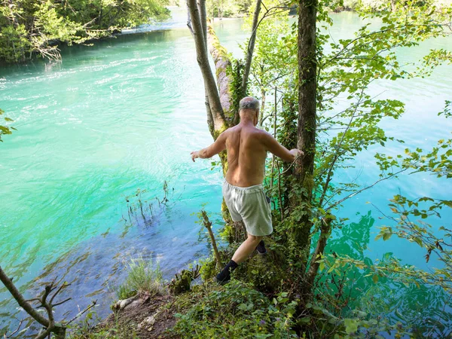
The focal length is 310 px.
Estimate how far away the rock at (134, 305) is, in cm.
425.4
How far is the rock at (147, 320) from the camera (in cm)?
352.0
